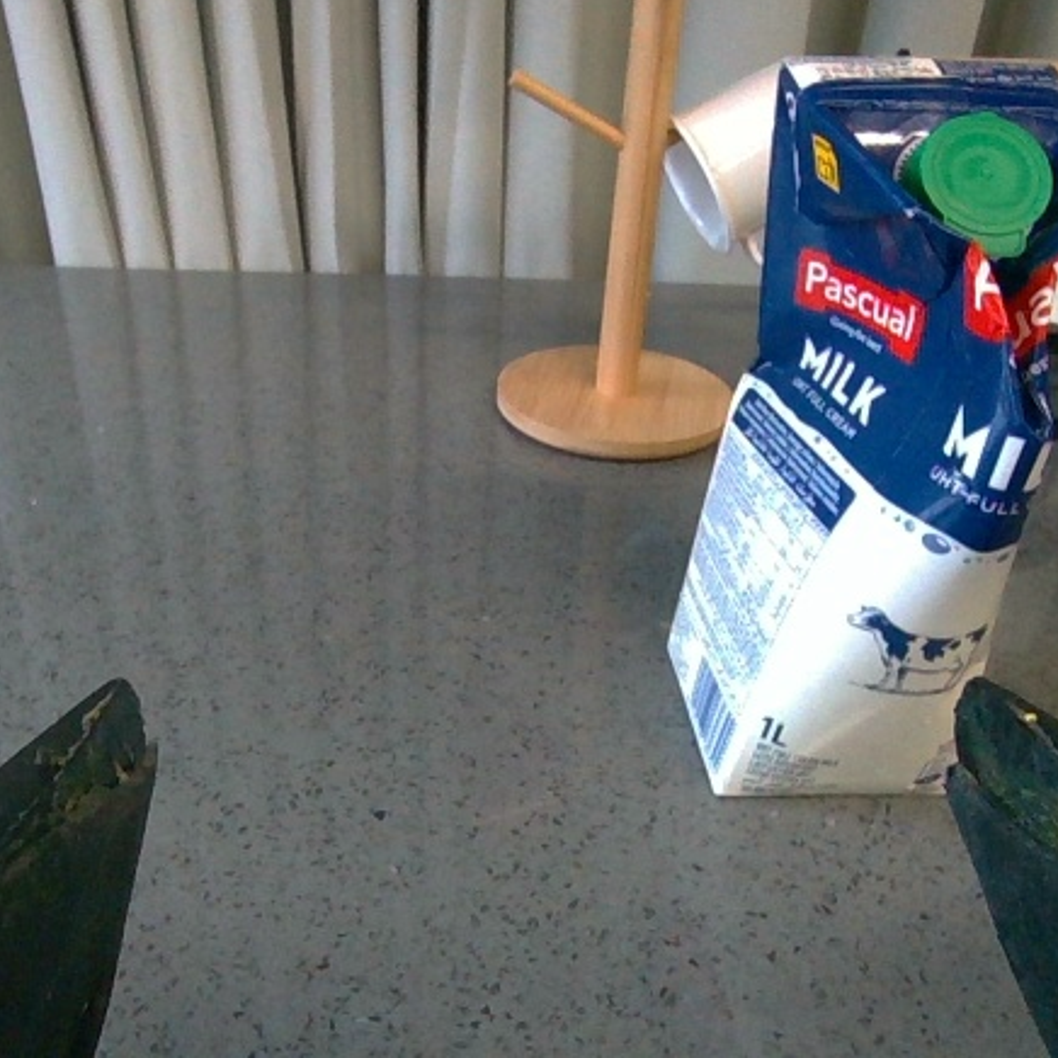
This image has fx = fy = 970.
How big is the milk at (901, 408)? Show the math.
Physical size ~ 19.8 cm
Opposite edges: (826, 793), (968, 65)
Apparent size = sqrt((968 - 826)**2 + (793 - 65)**2) = 742 px
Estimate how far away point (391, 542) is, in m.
0.411
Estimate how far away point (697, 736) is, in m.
0.308
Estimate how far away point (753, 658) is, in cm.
27.4
